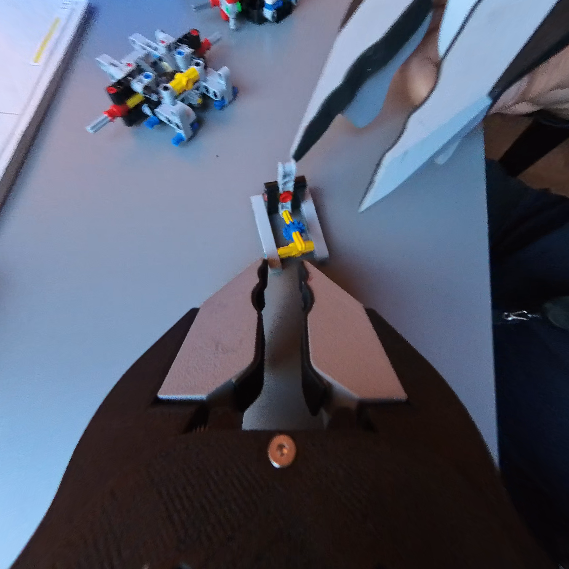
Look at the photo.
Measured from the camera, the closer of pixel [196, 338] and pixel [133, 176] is pixel [196, 338].
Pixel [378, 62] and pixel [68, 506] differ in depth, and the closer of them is pixel [68, 506].
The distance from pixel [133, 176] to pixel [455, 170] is 0.245 m.
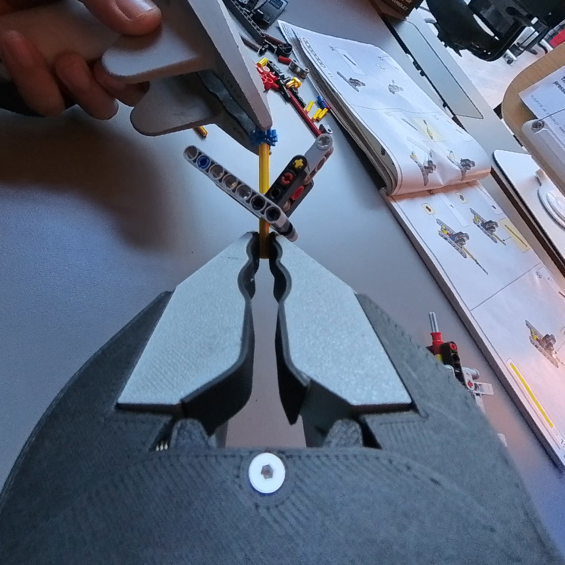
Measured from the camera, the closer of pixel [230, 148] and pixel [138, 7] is pixel [138, 7].
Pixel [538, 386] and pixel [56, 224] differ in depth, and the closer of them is pixel [56, 224].
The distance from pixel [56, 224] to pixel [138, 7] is 0.115 m.
